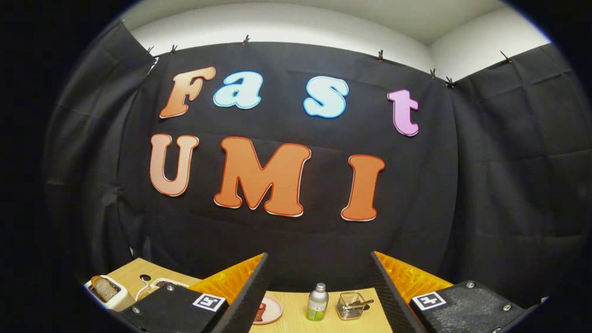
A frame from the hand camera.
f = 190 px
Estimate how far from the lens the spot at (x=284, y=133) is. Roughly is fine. 754 mm
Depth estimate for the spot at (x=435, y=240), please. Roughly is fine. 665 mm
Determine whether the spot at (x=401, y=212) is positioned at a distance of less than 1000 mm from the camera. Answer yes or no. yes
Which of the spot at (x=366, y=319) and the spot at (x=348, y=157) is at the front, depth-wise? the spot at (x=366, y=319)
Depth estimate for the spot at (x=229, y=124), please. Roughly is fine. 762 mm
